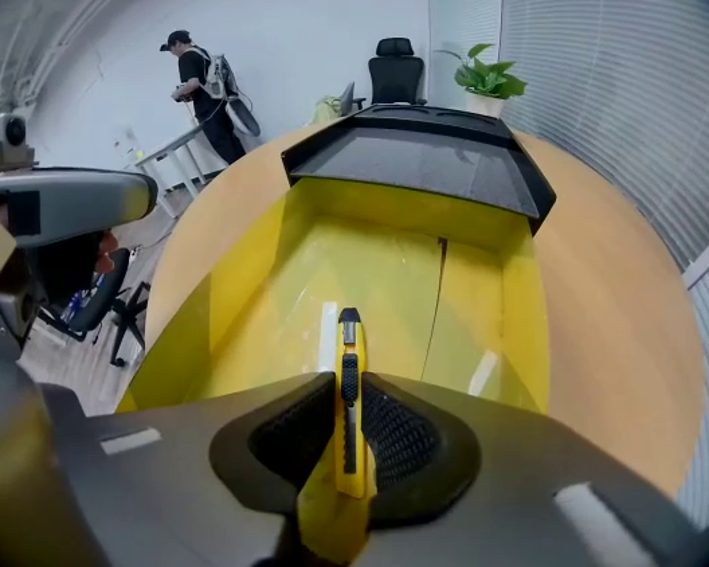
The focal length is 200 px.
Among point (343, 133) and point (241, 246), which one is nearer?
point (241, 246)

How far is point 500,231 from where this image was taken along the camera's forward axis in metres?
0.139

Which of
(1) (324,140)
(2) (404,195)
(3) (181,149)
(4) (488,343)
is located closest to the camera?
(4) (488,343)

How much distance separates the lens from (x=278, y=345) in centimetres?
13.9

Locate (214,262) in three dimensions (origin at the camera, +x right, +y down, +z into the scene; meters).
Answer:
(-0.156, -0.021, 0.199)

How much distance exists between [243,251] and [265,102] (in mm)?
2592

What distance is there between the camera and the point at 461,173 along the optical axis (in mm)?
138

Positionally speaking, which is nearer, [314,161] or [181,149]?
[314,161]

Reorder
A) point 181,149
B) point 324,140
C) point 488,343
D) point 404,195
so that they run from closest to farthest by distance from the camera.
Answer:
point 488,343 < point 404,195 < point 324,140 < point 181,149

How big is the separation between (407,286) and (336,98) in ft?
6.613

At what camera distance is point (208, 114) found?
133.0 cm

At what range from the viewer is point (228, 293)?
13.8cm

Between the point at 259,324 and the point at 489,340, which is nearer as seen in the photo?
the point at 489,340

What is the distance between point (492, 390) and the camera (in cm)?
11.5

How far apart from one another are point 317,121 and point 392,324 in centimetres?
193.2

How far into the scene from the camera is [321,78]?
1.460 metres

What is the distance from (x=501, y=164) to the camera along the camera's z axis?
145mm

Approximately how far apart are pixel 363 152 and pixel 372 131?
0.067m

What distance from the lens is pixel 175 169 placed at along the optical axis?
2.032 metres

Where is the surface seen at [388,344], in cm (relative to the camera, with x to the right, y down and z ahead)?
(2.3, 4.1, 13.2)

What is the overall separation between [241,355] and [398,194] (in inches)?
6.82

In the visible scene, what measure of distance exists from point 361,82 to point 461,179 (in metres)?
2.365

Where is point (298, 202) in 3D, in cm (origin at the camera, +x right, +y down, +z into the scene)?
(-5.1, -7.3, 17.1)
